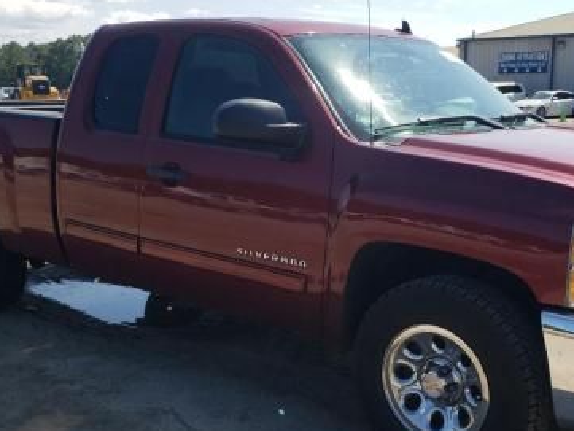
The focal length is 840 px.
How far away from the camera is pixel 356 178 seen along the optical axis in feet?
12.0

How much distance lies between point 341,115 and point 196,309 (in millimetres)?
2637

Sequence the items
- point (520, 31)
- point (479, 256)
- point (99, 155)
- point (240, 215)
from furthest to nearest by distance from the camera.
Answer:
1. point (520, 31)
2. point (99, 155)
3. point (240, 215)
4. point (479, 256)

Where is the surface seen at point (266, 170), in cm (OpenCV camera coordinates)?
(-10, -21, 396)

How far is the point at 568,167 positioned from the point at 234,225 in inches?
63.9

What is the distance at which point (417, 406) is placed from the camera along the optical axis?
3609mm

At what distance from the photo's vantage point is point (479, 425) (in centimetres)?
334

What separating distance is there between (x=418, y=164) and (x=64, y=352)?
9.28ft

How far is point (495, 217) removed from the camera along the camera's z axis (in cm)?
321

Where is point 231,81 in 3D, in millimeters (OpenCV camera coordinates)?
(-284, -684, 4342)

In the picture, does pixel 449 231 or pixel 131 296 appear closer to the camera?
pixel 449 231

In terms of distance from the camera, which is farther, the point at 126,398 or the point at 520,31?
the point at 520,31

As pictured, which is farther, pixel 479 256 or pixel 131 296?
pixel 131 296

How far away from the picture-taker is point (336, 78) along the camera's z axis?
4031 mm

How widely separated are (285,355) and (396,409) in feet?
5.33

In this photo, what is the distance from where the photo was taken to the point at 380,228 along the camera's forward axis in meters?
3.54

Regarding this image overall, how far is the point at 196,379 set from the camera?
478cm

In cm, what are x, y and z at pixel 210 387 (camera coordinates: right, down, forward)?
(-43, 96, 466)

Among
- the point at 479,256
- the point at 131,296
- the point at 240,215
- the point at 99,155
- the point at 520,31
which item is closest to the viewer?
the point at 479,256

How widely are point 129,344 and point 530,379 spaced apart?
9.73 ft

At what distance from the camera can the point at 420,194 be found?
3434 mm

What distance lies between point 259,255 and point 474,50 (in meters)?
51.4

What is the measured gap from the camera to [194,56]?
4.53 m
